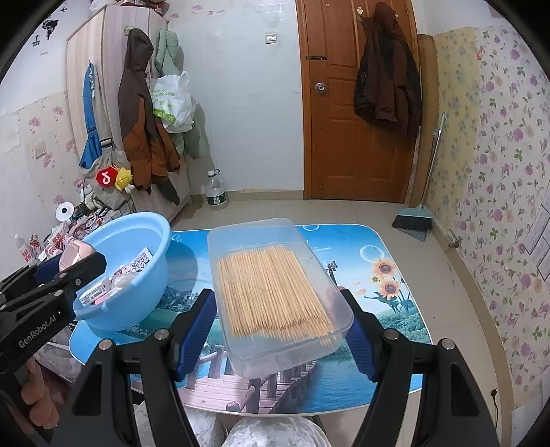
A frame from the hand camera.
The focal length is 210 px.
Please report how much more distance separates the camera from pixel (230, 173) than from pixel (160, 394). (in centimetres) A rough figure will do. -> around 151 cm
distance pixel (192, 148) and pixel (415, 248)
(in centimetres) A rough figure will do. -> around 154 cm
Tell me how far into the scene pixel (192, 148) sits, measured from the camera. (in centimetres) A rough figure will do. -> around 120 cm
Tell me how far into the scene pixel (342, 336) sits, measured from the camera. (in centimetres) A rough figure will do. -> around 9 cm
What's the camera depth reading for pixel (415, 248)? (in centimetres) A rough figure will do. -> around 108 cm
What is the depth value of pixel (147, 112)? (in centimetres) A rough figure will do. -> around 74 cm
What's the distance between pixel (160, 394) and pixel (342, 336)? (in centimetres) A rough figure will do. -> around 8 cm
